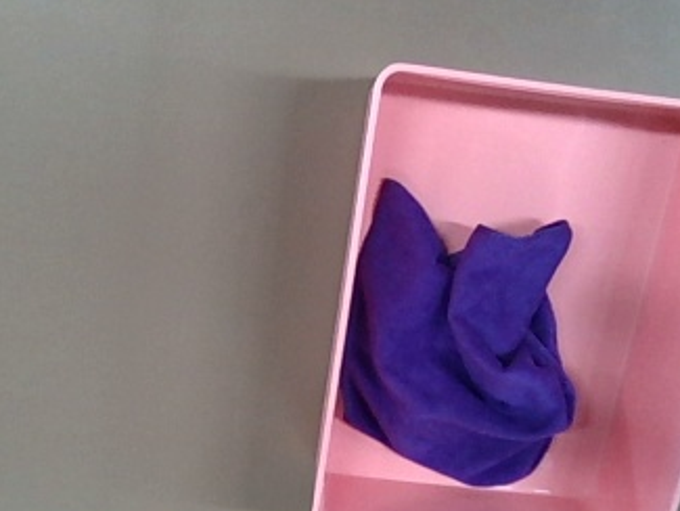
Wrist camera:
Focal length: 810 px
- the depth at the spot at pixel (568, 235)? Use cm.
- Around 57.7 cm.
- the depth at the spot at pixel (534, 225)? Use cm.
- Around 60.5 cm.
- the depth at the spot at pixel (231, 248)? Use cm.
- Around 58.7 cm.
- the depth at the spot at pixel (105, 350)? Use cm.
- Around 59.7 cm.
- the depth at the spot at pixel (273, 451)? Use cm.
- Around 62.9 cm.
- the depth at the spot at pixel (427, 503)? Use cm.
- Around 61.8 cm.
